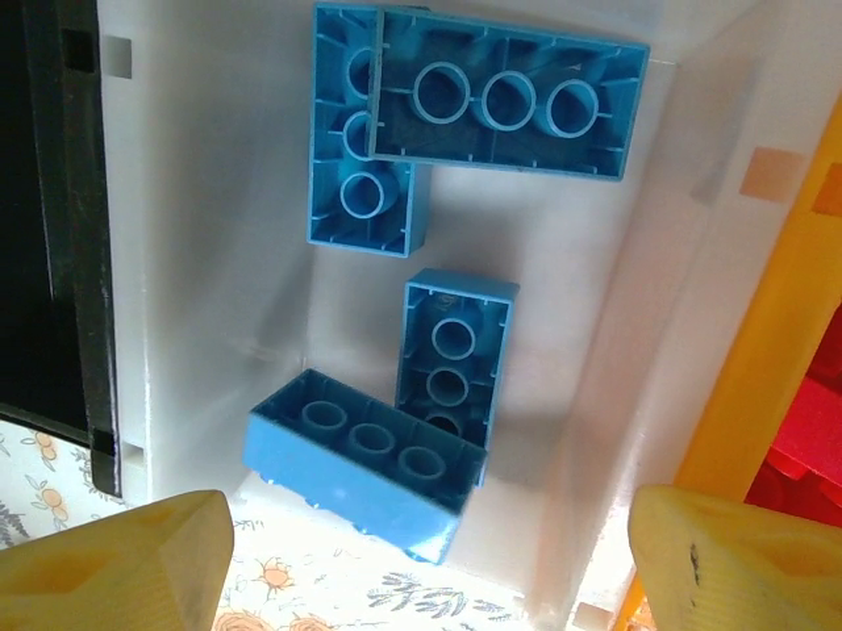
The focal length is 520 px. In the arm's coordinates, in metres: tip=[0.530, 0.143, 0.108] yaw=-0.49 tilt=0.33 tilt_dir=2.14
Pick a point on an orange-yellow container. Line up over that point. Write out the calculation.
Orange-yellow container: pixel (776, 329)
Where the gripper would land: (489, 379)
Offset right in the picture ≈ 0.052 m
Offset up in the picture ≈ 0.036 m
Picture right, in the arm's axes = (cos(yaw), sin(yaw)) = (cos(-0.49), sin(-0.49)) = (0.882, -0.471)
Picture up, in the arm's axes = (-sin(yaw), cos(yaw)) = (0.471, 0.882)
Move = offset right × picture right + offset up × picture up = 0.052 × (0.882, -0.471) + 0.036 × (0.471, 0.882) = (0.063, 0.007) m
Target = tip + move = (0.530, 0.143) + (0.063, 0.007) = (0.593, 0.150) m
Length of the move = √(0.063² + 0.007²) = 0.063 m
Lined up before moving (within 0.02 m)? 0.063 ≥ 0.02, so no
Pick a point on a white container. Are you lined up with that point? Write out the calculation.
White container: pixel (211, 264)
Where the gripper would land: (489, 379)
Offset right in the picture ≈ -0.063 m
Offset up in the picture ≈ 0.038 m
Picture right, in the arm's axes = (cos(yaw), sin(yaw)) = (cos(-0.49), sin(-0.49)) = (0.882, -0.471)
Picture up, in the arm's axes = (-sin(yaw), cos(yaw)) = (0.471, 0.882)
Move = offset right × picture right + offset up × picture up = -0.063 × (0.882, -0.471) + 0.038 × (0.471, 0.882) = (-0.038, 0.063) m
Target = tip + move = (0.530, 0.143) + (-0.038, 0.063) = (0.492, 0.206) m
Length of the move = √((-0.038)² + 0.063²) = 0.074 m
Lined up (within 0.02 m)? 0.074 ≥ 0.02, so no
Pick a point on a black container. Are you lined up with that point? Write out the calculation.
Black container: pixel (54, 224)
Where the gripper would land: (489, 379)
Offset right in the picture ≈ -0.176 m
Offset up in the picture ≈ 0.042 m
Picture right, in the arm's axes = (cos(yaw), sin(yaw)) = (cos(-0.49), sin(-0.49)) = (0.882, -0.471)
Picture up, in the arm's axes = (-sin(yaw), cos(yaw)) = (0.471, 0.882)
Move = offset right × picture right + offset up × picture up = -0.176 × (0.882, -0.471) + 0.042 × (0.471, 0.882) = (-0.135, 0.120) m
Target = tip + move = (0.530, 0.143) + (-0.135, 0.120) = (0.395, 0.263) m
Length of the move = √((-0.135)² + 0.120²) = 0.181 m
Lined up (within 0.02 m)? 0.181 ≥ 0.02, so no
